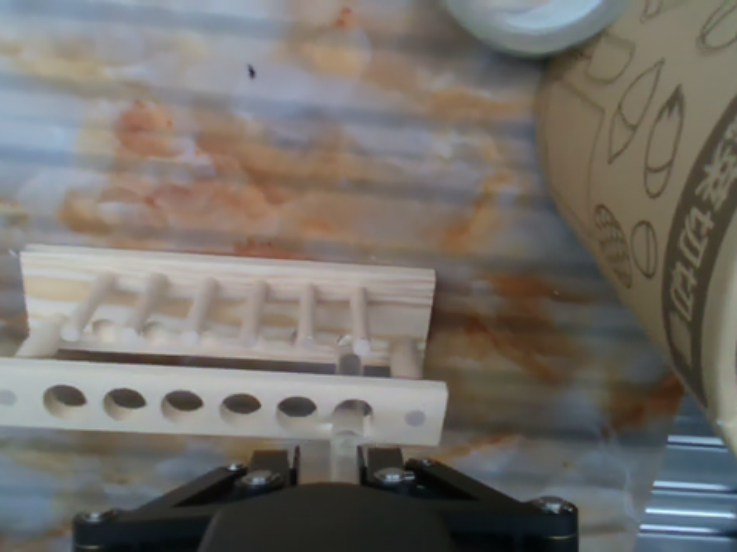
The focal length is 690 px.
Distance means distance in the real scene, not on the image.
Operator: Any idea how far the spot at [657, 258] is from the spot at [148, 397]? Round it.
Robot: about 24 centimetres
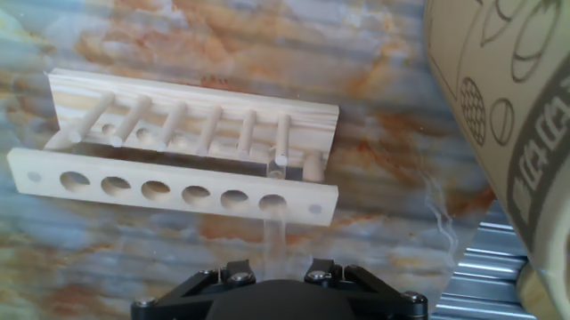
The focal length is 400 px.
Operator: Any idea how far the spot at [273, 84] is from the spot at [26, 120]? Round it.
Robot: about 23 centimetres
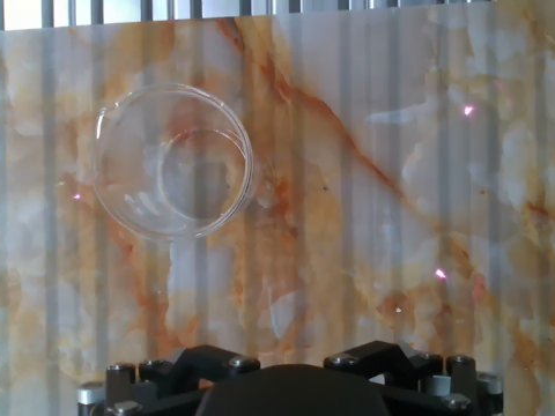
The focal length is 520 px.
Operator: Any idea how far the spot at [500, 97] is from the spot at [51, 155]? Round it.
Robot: about 37 centimetres
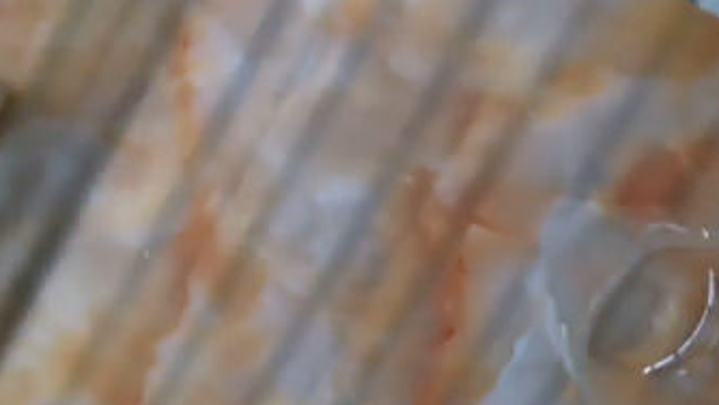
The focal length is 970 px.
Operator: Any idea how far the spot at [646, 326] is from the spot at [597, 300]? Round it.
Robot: about 3 centimetres
